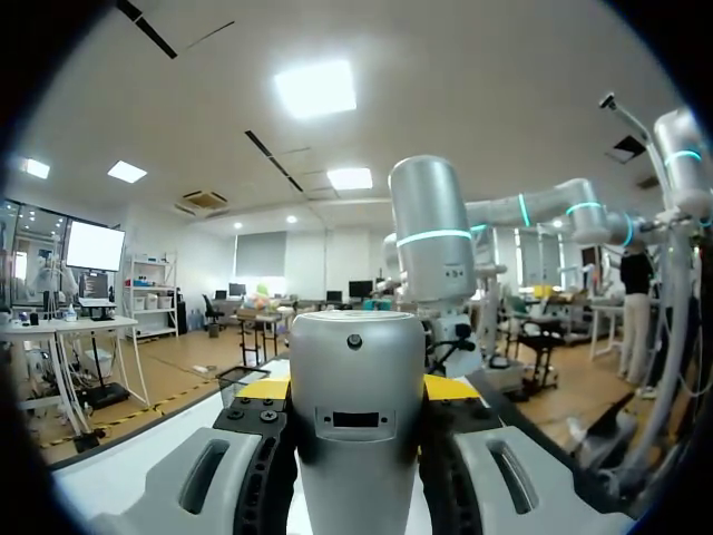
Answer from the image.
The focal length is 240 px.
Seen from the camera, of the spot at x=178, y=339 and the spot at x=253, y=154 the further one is the spot at x=178, y=339.
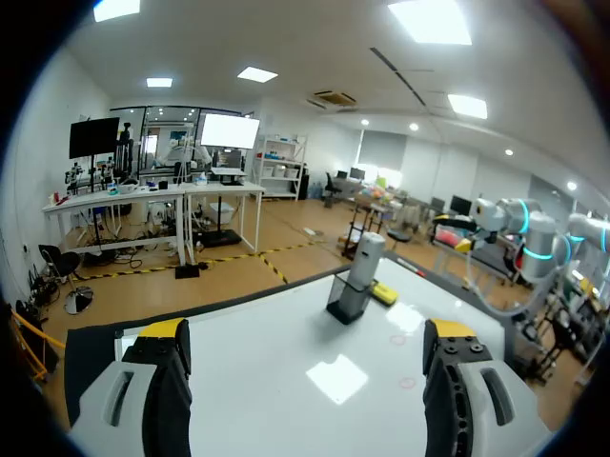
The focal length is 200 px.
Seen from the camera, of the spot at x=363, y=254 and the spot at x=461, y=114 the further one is the spot at x=461, y=114.
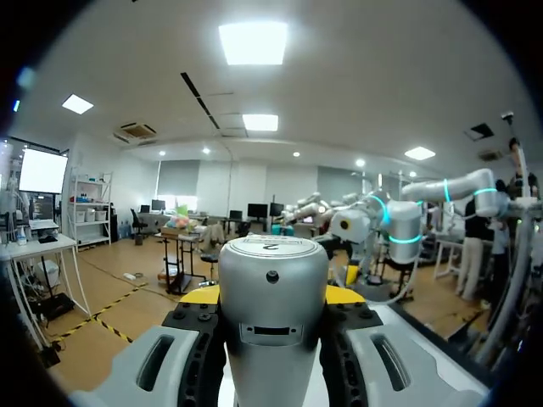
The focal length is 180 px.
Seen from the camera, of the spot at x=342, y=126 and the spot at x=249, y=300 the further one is the spot at x=342, y=126.
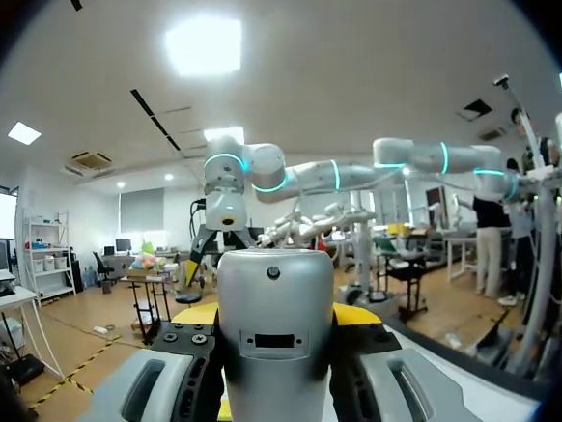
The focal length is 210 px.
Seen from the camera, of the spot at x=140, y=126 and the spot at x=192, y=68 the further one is the spot at x=140, y=126.
